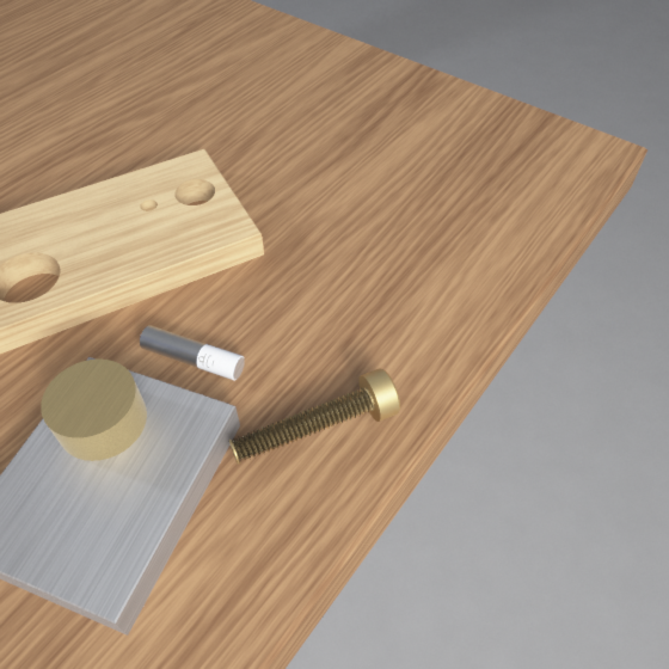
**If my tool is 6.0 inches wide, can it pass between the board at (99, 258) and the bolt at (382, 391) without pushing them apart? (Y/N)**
N

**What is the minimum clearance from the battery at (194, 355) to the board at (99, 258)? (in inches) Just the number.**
0.9

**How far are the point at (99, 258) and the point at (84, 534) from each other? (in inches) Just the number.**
5.1

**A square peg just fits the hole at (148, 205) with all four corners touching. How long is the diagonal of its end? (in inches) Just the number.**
0.3

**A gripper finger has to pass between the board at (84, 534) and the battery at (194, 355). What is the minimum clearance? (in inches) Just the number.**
0.6

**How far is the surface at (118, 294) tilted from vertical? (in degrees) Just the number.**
0

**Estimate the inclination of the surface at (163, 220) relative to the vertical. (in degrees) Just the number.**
90

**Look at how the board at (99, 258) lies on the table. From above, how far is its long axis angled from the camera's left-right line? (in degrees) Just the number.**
28

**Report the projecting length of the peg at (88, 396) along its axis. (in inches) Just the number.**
0.7

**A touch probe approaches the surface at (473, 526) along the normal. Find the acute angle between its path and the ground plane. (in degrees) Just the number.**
90

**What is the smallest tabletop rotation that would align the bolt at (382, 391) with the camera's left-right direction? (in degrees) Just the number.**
24

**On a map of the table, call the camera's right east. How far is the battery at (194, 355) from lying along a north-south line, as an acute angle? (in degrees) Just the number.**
67

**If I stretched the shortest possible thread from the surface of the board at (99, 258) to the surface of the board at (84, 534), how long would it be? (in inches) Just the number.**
1.3

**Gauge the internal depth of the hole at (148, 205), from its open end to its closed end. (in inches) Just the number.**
0.2

